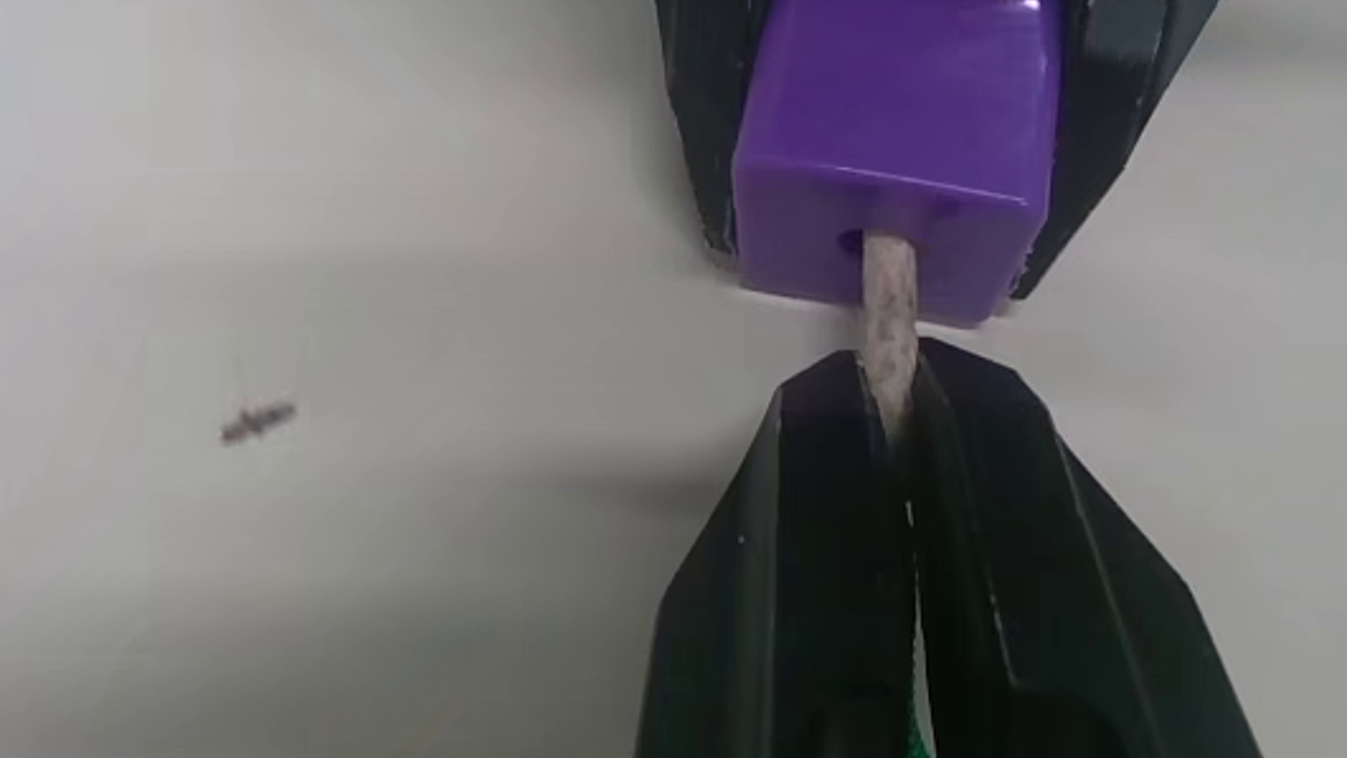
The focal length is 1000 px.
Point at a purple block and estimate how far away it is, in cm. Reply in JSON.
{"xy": [906, 79], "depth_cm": 9.5}
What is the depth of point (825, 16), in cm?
9.7
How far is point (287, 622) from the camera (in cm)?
9.9
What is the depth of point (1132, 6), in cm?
9.3
